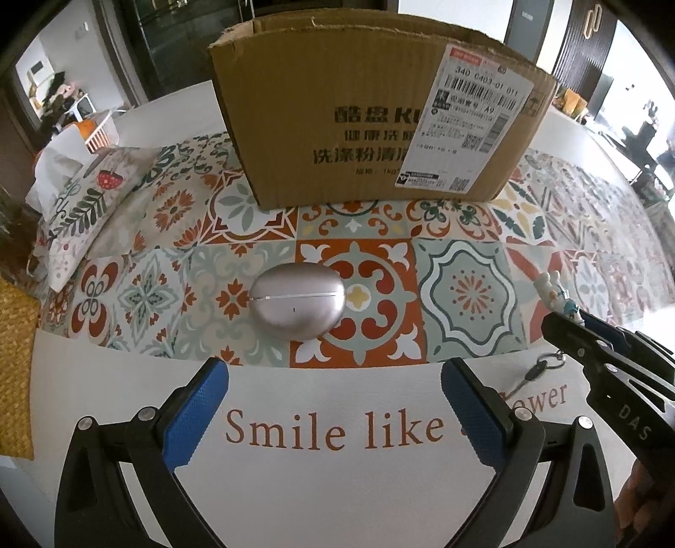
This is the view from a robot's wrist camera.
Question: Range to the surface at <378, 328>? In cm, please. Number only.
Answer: 17.8

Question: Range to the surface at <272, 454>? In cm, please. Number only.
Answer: 14.4

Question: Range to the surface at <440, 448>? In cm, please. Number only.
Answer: 14.2

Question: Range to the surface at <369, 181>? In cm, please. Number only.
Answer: 19.6

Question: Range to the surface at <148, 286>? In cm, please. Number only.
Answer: 19.5

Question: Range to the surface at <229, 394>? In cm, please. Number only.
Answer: 16.0

